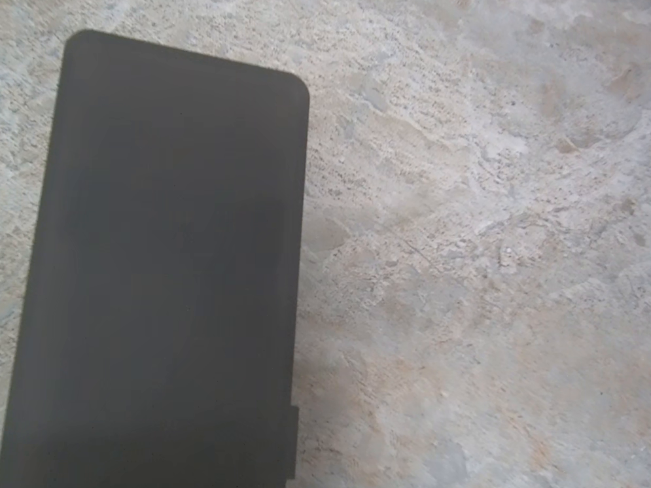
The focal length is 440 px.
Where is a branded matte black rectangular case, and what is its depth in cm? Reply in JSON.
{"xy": [152, 418], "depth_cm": 10.7}
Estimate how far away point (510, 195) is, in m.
0.165
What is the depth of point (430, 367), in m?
0.149
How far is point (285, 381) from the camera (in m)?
0.115
